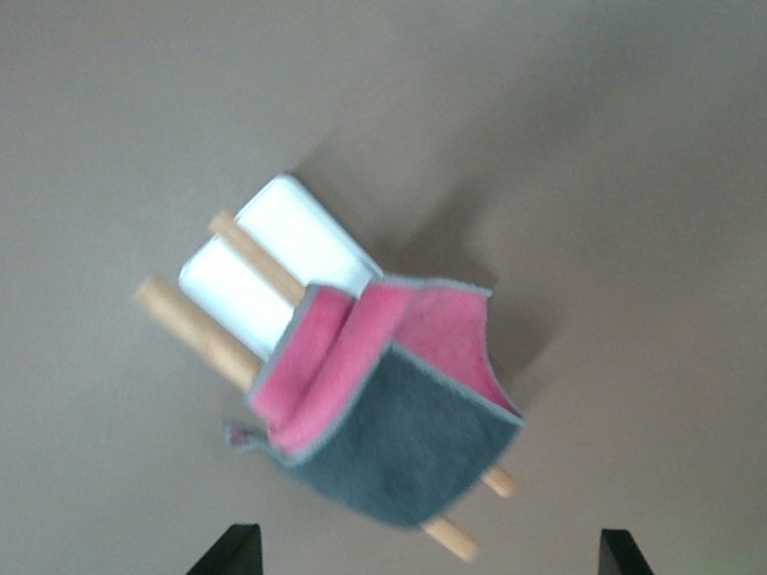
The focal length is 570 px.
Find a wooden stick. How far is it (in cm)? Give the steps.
Pixel: (166, 305)
Endpoints: (141, 284), (255, 378)
Span in pixels = sqrt((255 - 141)**2 + (378 - 284)**2) = 148 px
Real span ~ 7.0 cm
Depth = focal length * real span / span in pixels = 570 * 7.0 / 148 = 27.0 cm
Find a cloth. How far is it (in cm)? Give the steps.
Pixel: (386, 411)
Endpoints: (288, 328), (506, 447)
Span in pixels = sqrt((506 - 288)**2 + (447 - 328)**2) = 248 px
Real span ~ 14.4 cm
Depth = focal length * real span / span in pixels = 570 * 14.4 / 248 = 33.1 cm
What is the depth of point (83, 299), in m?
0.390
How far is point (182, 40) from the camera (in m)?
0.348
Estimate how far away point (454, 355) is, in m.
0.375
